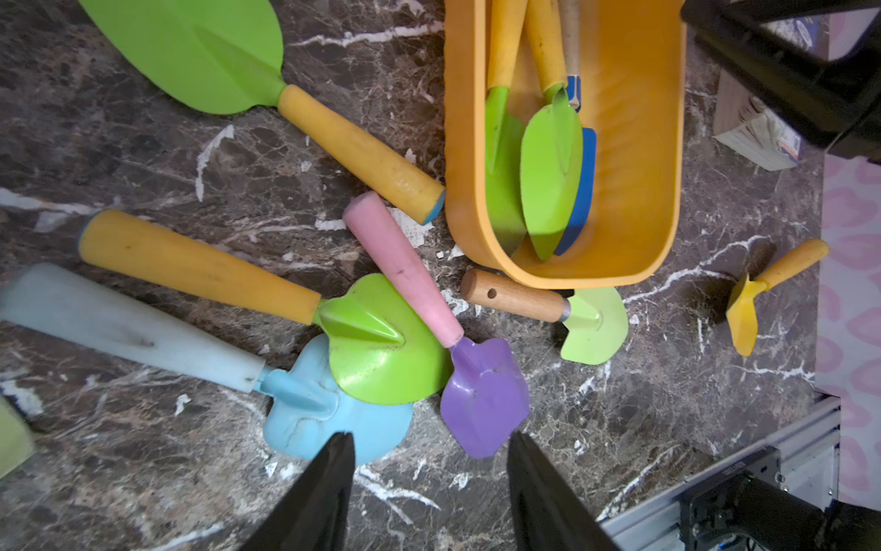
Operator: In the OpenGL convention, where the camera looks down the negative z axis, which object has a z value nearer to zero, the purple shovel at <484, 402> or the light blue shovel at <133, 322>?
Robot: The light blue shovel.
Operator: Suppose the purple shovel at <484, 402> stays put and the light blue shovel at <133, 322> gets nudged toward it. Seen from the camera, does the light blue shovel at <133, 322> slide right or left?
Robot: Right.
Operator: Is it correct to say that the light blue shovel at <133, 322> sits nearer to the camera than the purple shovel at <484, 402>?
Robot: Yes.
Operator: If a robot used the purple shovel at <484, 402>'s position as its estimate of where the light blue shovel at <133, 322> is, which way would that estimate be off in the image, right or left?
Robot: Right.
